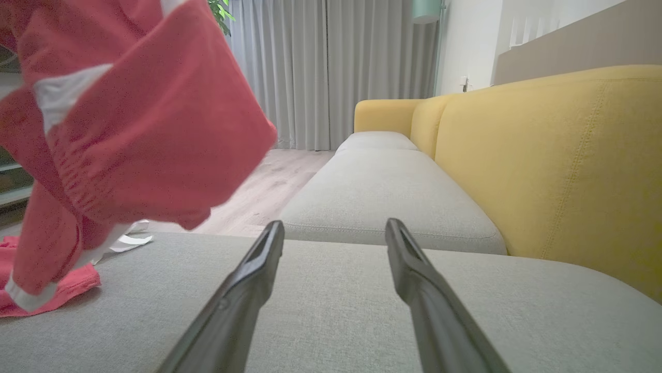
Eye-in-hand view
how far behind point (600, 140), depth-wise, is point (539, 65) in m?
0.63 m.
Based on this photo, what's the distance between point (400, 96) and point (364, 192) in m?
3.11 m.
Depth to point (286, 76), please. Measure in m.
3.51 m.
Where along the depth axis is point (364, 192), counting from the camera in m?
0.72 m.
How far is point (600, 140) to point (287, 73) in m?
3.69 m.
Checking: how far is point (400, 96) from my camera right now in m?
3.36 m.
Estimate the distance between the camera and point (436, 149). Measure in m.
1.46 m.
